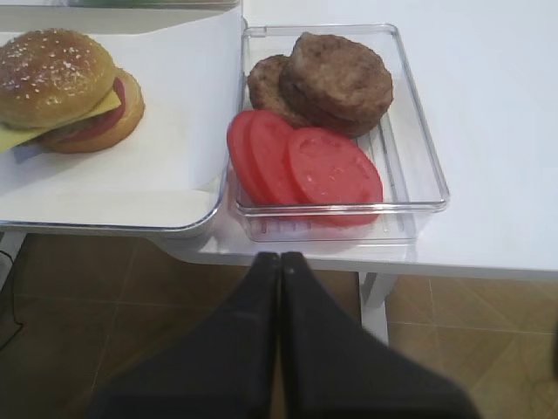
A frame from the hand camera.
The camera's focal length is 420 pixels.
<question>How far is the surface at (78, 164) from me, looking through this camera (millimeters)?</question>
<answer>332 millimeters</answer>
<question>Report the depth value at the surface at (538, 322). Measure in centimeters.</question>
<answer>102.4 centimeters</answer>
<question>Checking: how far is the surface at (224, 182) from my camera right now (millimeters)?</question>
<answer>281 millimeters</answer>
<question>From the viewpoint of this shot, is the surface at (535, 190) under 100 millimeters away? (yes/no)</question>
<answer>No</answer>
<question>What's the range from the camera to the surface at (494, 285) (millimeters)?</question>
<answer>1071 millimeters</answer>
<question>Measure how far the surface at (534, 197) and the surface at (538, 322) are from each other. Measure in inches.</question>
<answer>34.9 inches</answer>
